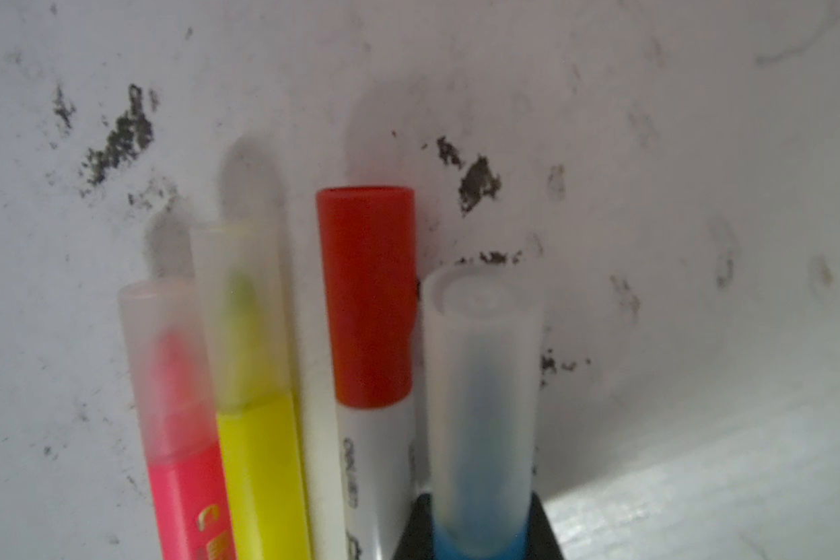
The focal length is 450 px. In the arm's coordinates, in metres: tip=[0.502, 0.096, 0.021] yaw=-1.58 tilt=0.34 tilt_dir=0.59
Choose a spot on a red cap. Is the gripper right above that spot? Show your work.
Red cap: pixel (365, 216)
Spot straight below the gripper: (478, 516)
Offset right in the image ≈ -0.019 m
Offset up in the image ≈ 0.059 m
Image right, in the arm's axes = (cos(yaw), sin(yaw)) = (cos(-1.58), sin(-1.58)) = (-0.009, -1.000)
Image up, in the arm's axes = (-sin(yaw), cos(yaw)) = (1.000, -0.009)
Move = offset right × image right + offset up × image up = -0.019 × (-0.009, -1.000) + 0.059 × (1.000, -0.009) = (0.059, 0.018) m
New position = tip + move = (0.502, 0.096) + (0.059, 0.018) = (0.561, 0.114) m
Length of the move = √(0.059² + 0.018²) = 0.062 m
Lined up (within 0.02 m)? 0.062 ≥ 0.02, so no
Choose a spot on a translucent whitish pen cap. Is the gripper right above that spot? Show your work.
Translucent whitish pen cap: pixel (158, 401)
Spot straight below the gripper: (478, 516)
Offset right in the image ≈ -0.069 m
Offset up in the image ≈ 0.021 m
Image right, in the arm's axes = (cos(yaw), sin(yaw)) = (cos(-1.58), sin(-1.58)) = (-0.009, -1.000)
Image up, in the arm's axes = (-sin(yaw), cos(yaw)) = (1.000, -0.009)
Move = offset right × image right + offset up × image up = -0.069 × (-0.009, -1.000) + 0.021 × (1.000, -0.009) = (0.022, 0.069) m
New position = tip + move = (0.502, 0.096) + (0.022, 0.069) = (0.524, 0.165) m
Length of the move = √(0.022² + 0.069²) = 0.072 m
Lined up (within 0.02 m)? 0.072 ≥ 0.02, so no
